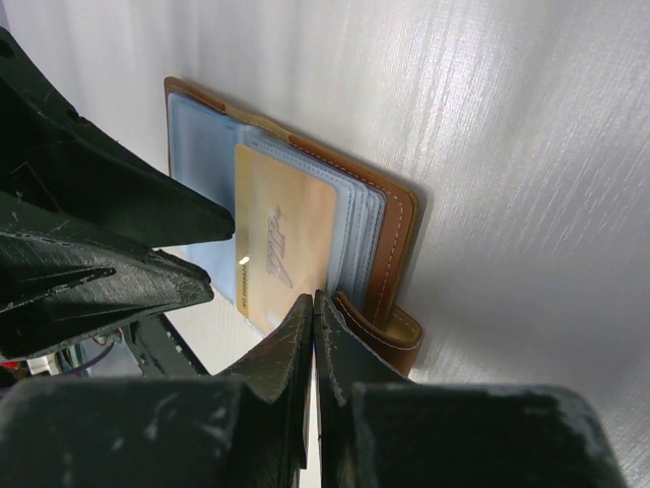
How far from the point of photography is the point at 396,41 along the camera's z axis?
0.355ft

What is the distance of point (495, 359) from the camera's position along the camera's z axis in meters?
0.112

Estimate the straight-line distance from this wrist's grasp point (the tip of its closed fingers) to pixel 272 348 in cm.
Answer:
5.7

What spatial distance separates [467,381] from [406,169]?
0.067m

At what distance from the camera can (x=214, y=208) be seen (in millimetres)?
180

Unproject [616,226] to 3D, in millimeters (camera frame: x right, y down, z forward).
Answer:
(61, -4, 82)

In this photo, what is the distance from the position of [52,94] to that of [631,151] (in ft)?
0.656

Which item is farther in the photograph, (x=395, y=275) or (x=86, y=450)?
(x=395, y=275)

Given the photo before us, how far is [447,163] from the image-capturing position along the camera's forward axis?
0.107m

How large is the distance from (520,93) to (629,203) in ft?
0.107

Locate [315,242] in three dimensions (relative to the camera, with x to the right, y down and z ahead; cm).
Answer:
(-0.3, -0.2, 14.3)

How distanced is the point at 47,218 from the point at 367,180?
0.107 m

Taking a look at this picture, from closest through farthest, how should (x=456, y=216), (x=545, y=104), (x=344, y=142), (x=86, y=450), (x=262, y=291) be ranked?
1. (x=86, y=450)
2. (x=545, y=104)
3. (x=456, y=216)
4. (x=344, y=142)
5. (x=262, y=291)

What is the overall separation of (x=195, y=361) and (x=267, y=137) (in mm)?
226

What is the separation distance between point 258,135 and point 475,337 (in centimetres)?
10.6

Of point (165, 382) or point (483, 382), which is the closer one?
point (165, 382)

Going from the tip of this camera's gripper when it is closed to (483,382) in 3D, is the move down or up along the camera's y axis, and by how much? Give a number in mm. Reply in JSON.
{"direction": "down", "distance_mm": 20}

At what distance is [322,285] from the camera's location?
0.146 meters

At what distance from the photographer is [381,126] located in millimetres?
120

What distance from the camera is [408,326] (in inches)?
5.10

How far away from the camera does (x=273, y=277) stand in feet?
0.553

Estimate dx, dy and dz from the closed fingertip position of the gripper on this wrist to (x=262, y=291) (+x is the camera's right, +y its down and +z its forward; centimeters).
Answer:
(-2.4, 0.0, 3.0)

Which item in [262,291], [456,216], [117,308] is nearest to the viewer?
[456,216]

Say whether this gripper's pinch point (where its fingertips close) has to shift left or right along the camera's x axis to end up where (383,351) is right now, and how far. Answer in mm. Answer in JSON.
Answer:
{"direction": "right", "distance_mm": 22}

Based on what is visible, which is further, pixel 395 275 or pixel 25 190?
pixel 25 190

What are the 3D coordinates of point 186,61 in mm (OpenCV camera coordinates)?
(-69, -92, 195)

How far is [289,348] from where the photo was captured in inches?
3.64
